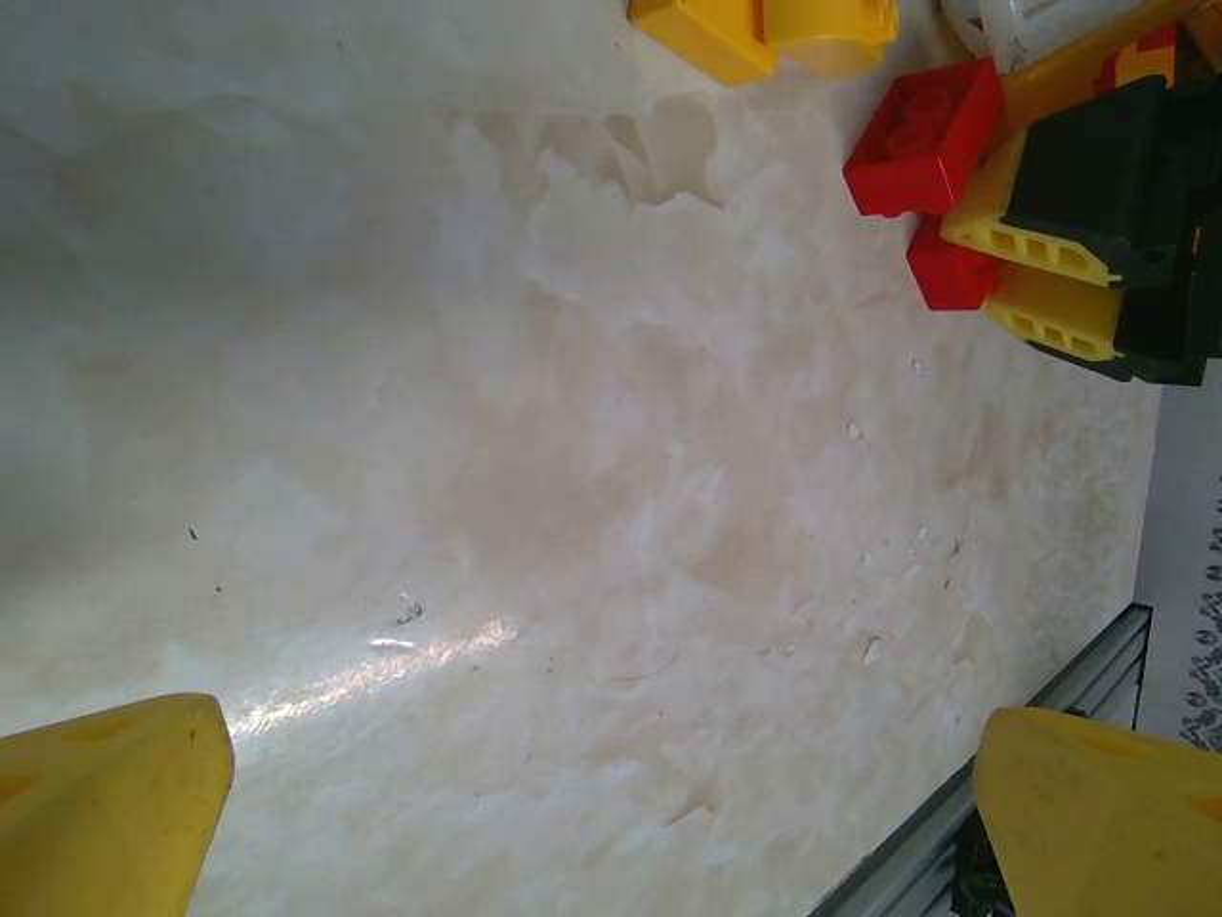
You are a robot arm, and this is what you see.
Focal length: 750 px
Would rotating the camera to the left push the red lego @ [923, 144] further from the centre of view?

yes

Which way should the wrist shift in the image, right or left, to go from hovering above the orange-yellow brick @ [711, 33] to hovering above the red lego @ [923, 144]?

right

